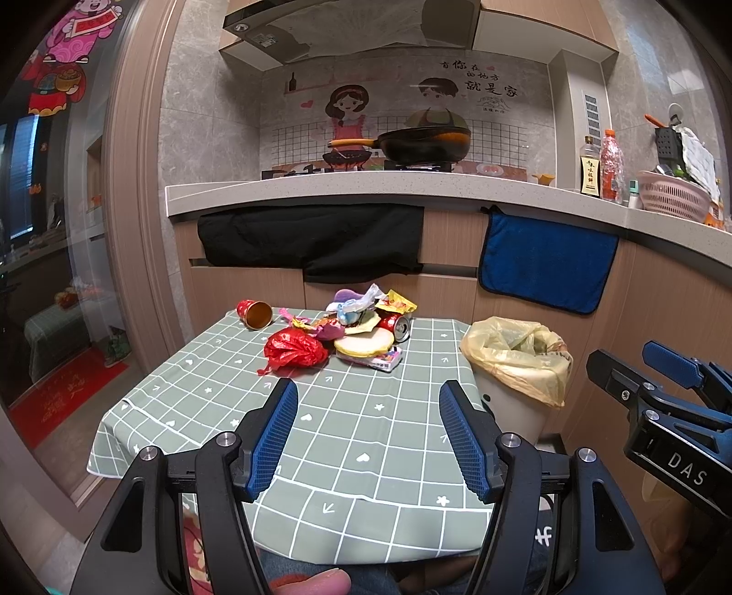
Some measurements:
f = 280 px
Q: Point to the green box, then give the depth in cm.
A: I can't tell, because I don't see any green box.
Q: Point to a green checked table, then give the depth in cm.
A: (320, 425), 35.3 cm
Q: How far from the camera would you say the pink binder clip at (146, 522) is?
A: This image doesn't seem to have a pink binder clip in it.
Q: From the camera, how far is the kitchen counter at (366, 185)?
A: 57.7 cm
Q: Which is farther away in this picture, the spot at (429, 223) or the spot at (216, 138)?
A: The spot at (216, 138)
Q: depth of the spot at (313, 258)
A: 68.4 cm
